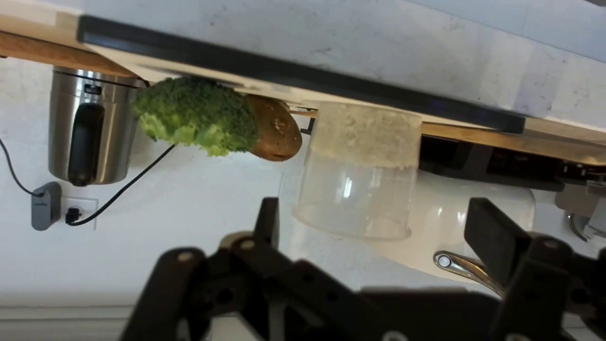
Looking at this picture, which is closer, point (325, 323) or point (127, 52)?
point (325, 323)

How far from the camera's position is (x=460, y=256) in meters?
0.359

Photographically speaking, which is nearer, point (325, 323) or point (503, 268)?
point (325, 323)

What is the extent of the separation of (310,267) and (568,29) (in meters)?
0.241

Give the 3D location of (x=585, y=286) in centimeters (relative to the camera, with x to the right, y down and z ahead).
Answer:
(9.0, 3.7, 11.2)

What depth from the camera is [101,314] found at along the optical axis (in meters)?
0.764

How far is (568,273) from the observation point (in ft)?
0.308

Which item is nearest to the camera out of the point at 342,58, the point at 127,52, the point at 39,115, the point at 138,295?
the point at 127,52

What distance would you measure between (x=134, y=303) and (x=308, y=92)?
2.745 ft

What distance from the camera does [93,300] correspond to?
77.6 centimetres

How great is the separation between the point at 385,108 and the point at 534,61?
0.289 ft

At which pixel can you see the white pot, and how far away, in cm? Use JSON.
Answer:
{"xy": [445, 210], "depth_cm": 36.4}

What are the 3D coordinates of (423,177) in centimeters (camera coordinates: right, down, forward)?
(12.8, 0.7, 37.7)

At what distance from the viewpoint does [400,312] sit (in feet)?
0.283

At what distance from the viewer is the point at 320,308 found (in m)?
0.081

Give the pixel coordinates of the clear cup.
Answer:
[359, 185]

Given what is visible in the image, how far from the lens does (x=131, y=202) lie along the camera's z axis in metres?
0.756

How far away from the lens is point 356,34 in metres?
0.153

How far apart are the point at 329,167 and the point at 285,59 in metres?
0.062
